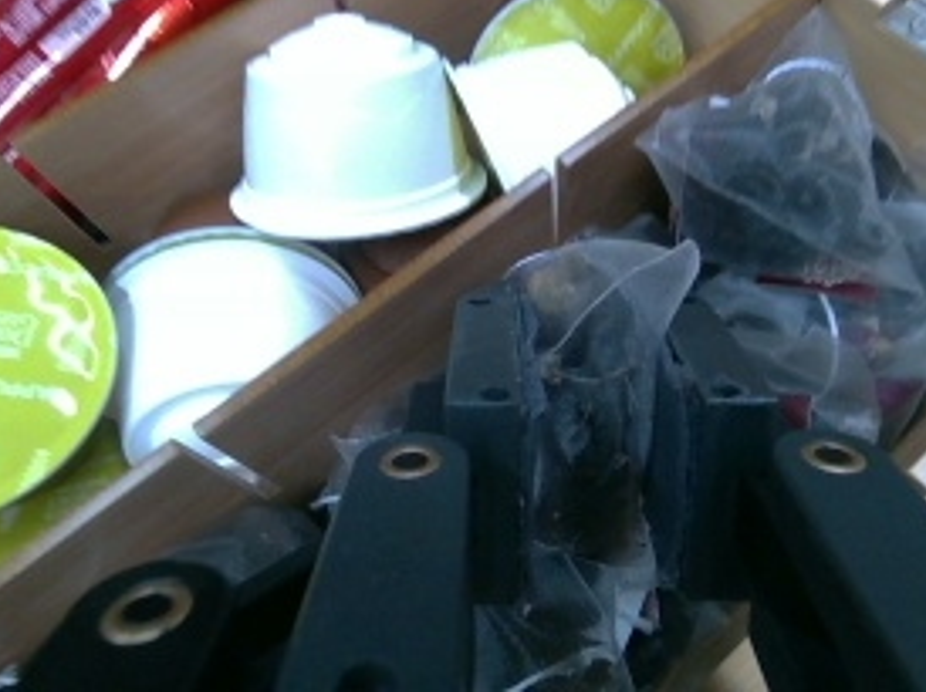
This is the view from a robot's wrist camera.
The physical width of the cup @ 363,170 comes out to 4.0 cm.
